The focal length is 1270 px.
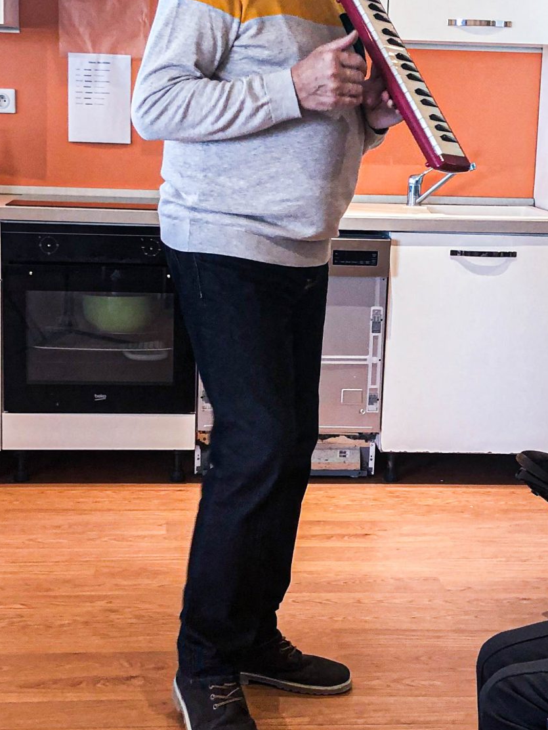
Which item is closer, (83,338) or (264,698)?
(264,698)

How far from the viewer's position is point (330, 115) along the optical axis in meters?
2.17

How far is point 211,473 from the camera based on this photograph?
88.8 inches

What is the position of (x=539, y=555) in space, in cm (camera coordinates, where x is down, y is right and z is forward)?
(50, 70, 334)

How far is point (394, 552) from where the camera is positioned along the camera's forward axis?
333 cm

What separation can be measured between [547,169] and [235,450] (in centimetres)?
257

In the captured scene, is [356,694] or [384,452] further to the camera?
[384,452]

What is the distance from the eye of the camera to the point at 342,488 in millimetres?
3955

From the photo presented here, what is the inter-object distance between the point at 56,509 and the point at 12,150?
1.39 m

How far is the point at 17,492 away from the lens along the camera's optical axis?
3834 millimetres

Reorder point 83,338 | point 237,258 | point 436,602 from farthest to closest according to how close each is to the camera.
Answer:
point 83,338 > point 436,602 > point 237,258

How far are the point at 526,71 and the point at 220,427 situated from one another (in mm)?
2699

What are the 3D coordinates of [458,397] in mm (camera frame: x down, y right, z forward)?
(104, 587, 4031)

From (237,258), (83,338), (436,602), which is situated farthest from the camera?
(83,338)

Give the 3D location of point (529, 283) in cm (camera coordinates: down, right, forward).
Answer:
(-26, 81, 400)

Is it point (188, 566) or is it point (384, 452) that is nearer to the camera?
point (188, 566)

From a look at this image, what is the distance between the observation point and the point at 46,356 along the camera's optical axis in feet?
12.8

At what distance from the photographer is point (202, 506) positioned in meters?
2.31

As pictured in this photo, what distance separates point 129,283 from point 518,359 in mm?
1247

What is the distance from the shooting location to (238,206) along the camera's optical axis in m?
2.14

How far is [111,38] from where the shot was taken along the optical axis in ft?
14.3

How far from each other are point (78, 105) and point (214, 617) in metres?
2.56

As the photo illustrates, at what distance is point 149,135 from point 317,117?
0.29m
